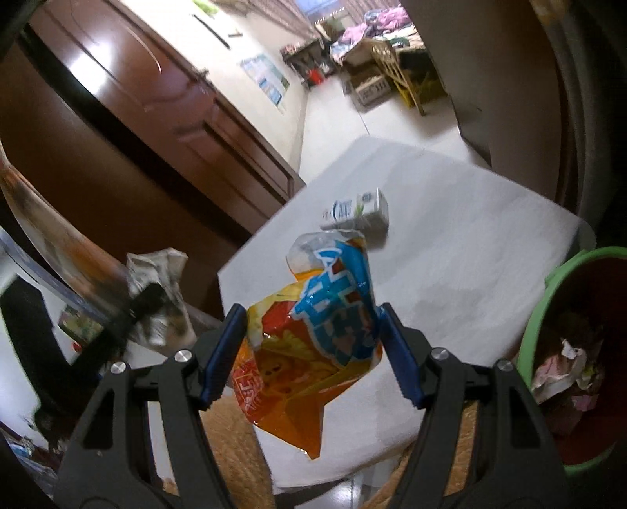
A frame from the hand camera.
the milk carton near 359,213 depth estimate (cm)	37.3
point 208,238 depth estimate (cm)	65.6
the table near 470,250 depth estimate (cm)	26.0
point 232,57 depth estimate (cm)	157.3
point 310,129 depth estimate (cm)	219.2
